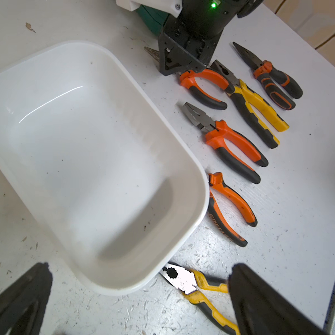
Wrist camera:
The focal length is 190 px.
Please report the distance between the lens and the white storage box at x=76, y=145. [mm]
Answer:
236 millimeters.
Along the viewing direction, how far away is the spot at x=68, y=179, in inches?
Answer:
9 inches.
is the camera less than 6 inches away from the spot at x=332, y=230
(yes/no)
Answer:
No.
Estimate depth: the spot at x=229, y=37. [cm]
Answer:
40 centimeters.
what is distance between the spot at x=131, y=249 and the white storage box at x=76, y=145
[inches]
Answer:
6 inches.
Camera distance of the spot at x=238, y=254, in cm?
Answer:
28 centimeters.
